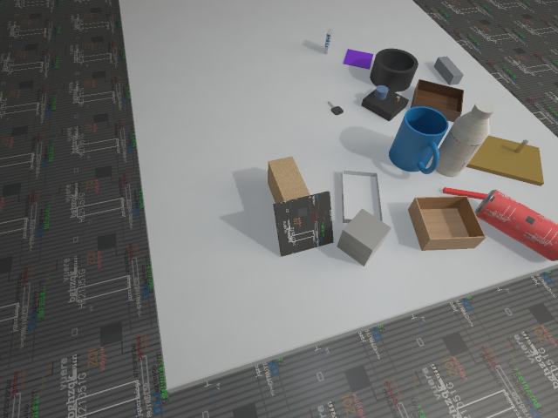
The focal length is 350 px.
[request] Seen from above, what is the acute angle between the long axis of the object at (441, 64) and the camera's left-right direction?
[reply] around 76 deg
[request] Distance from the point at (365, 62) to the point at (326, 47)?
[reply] around 4.0 inches
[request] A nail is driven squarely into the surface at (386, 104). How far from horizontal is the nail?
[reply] around 89 deg
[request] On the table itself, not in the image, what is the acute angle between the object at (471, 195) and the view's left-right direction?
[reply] around 10 deg
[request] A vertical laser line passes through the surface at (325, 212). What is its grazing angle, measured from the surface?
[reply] around 32 deg
